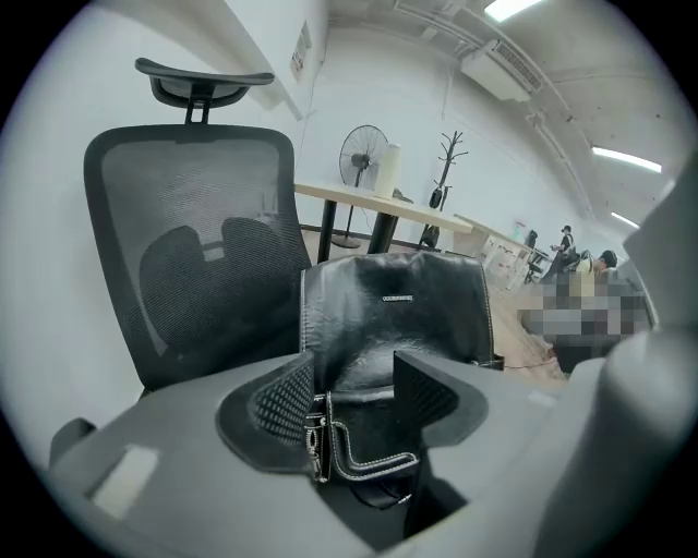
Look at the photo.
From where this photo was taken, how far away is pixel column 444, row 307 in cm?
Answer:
18.4
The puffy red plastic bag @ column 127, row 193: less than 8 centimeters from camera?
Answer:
No puffy red plastic bag in this image.
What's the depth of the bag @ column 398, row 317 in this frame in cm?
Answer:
18.8
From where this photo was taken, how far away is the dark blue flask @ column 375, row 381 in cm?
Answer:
Not visible.
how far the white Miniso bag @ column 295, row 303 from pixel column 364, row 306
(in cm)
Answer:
No white Miniso bag visible.
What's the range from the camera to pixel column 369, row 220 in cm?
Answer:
209.4
